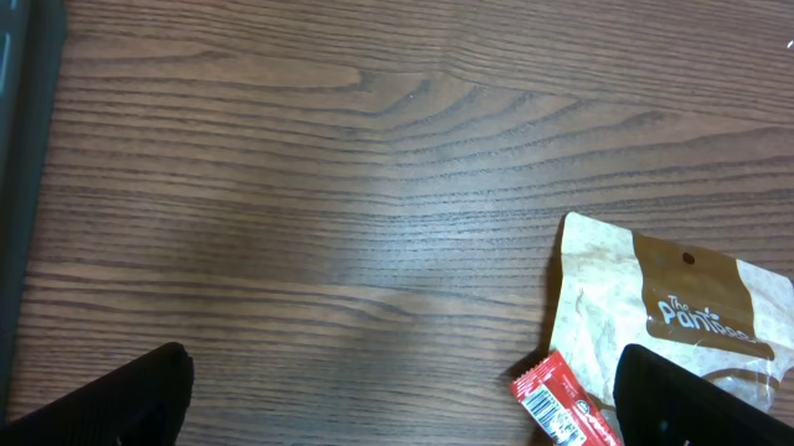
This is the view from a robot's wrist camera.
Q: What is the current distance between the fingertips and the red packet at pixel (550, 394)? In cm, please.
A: 15.2 centimeters
